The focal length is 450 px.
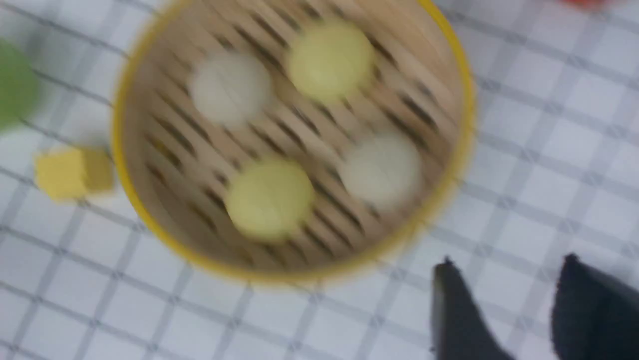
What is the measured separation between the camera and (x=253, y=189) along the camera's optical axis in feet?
0.93

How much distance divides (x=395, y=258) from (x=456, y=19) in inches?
7.27

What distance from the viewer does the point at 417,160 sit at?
279mm

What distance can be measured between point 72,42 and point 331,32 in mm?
226

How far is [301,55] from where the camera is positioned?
0.29 metres

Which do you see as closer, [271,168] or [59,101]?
[271,168]

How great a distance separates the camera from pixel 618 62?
0.33 metres

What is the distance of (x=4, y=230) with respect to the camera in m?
0.37

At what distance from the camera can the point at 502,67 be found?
0.34m

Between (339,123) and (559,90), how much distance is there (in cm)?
16.4

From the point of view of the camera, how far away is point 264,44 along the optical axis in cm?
32.1

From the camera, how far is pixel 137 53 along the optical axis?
29.3 centimetres

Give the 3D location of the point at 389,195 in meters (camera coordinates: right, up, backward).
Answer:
(0.037, -0.004, -0.280)

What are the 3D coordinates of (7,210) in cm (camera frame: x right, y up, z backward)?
(-26.0, -1.8, -36.7)

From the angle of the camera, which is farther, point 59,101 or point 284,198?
point 59,101

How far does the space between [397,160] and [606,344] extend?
0.631 ft

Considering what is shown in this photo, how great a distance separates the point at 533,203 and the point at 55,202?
0.37m

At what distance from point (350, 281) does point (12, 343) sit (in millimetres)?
274

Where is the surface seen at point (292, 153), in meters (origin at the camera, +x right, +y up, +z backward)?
(-0.026, 0.024, -0.316)

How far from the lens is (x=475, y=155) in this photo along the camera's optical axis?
0.33 m
